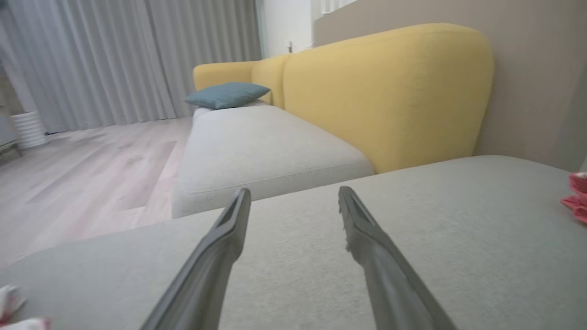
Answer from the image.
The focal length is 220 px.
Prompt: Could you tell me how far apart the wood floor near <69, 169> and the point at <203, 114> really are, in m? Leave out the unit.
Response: 1.235

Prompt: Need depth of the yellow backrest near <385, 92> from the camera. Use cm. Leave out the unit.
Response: 61.3

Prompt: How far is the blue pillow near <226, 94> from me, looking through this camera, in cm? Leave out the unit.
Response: 155.0

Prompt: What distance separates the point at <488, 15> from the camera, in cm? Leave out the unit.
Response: 60.0

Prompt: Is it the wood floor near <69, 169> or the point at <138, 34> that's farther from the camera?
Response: point at <138, 34>

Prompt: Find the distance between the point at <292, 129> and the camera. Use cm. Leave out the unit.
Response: 87.1

